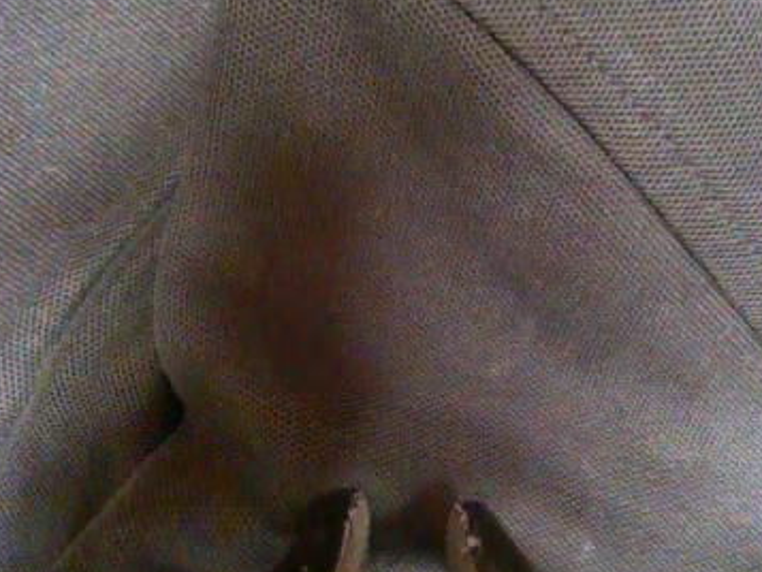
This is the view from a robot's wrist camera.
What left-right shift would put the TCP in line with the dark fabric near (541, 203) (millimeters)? 19 right
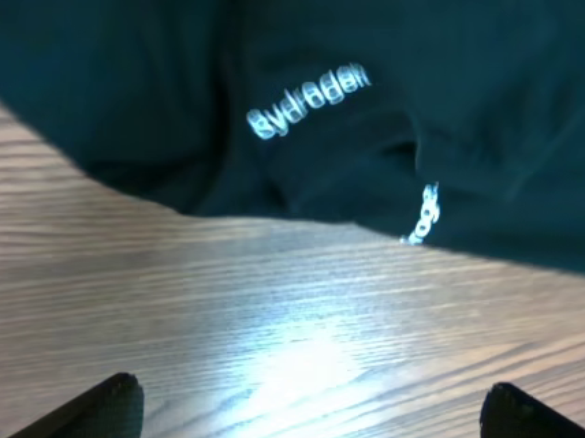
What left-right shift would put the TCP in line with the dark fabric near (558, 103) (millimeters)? 129 right
